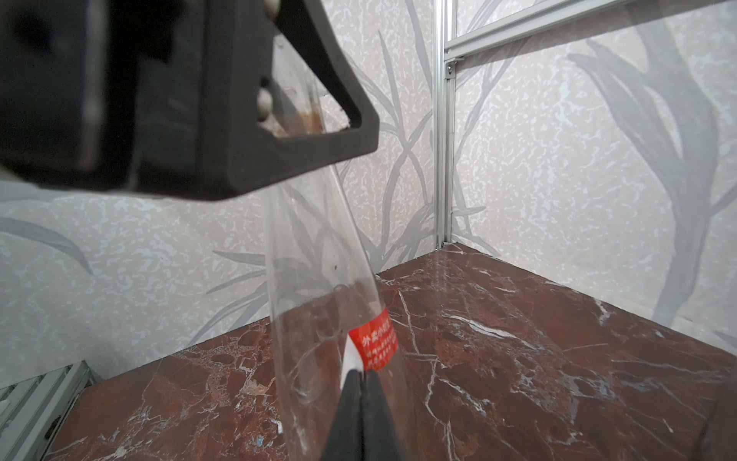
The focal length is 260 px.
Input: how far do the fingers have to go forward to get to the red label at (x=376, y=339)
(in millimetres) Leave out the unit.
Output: 8
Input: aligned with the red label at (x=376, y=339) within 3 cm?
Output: Yep
